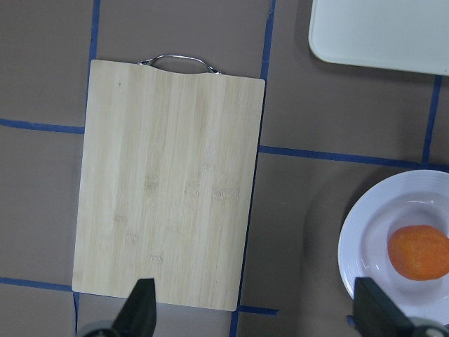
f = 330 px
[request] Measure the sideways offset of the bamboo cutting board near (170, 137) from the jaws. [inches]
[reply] 3.6 inches left.
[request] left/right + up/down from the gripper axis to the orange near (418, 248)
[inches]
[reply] 8.9 inches right; 2.7 inches down.
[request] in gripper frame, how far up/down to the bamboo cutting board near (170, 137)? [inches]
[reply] 2.7 inches up.
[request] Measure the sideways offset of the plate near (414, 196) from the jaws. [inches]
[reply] 9.6 inches right.
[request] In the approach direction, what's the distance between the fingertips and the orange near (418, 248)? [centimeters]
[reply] 24.2 centimeters.
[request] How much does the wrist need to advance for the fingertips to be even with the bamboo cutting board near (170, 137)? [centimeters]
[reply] 30.3 centimeters.
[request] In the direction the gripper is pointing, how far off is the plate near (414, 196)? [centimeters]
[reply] 28.8 centimeters.
